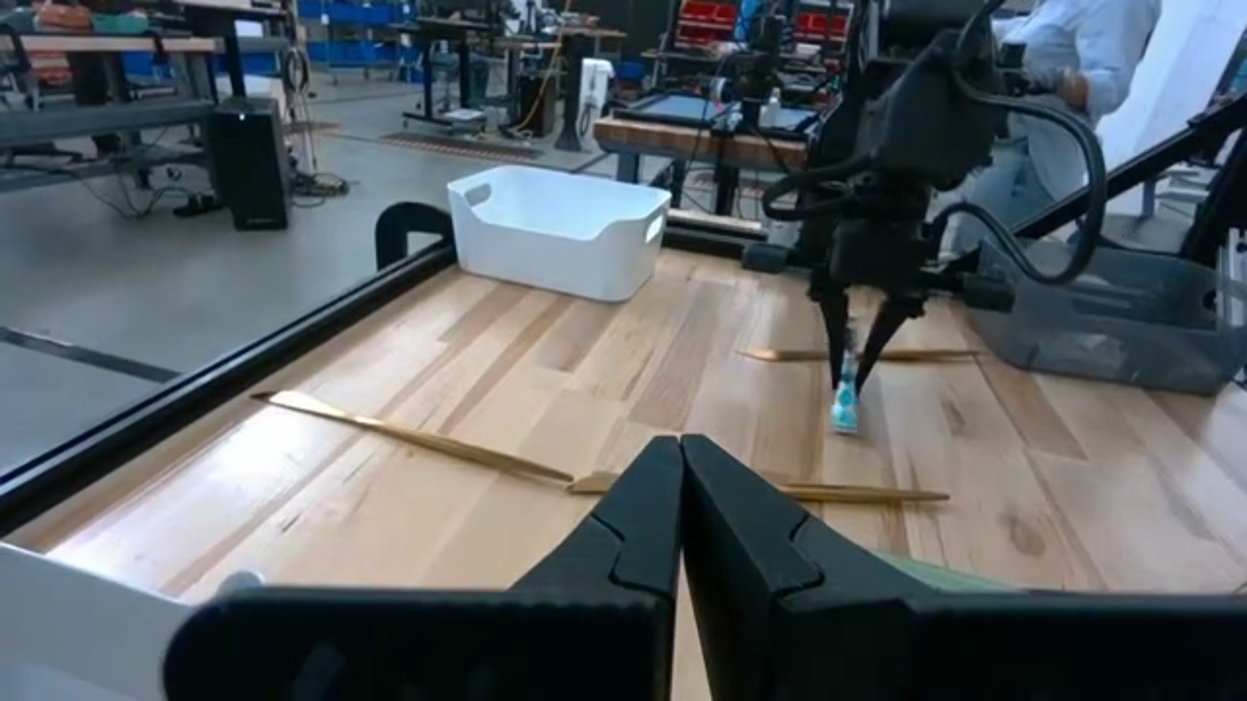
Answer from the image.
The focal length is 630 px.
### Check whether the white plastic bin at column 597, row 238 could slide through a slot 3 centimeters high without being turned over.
no

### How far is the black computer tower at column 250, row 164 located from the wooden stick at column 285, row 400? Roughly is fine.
347 centimeters

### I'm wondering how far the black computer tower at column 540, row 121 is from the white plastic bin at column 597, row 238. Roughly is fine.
506 centimeters

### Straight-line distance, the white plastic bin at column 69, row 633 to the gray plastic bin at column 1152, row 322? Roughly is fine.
79 centimeters

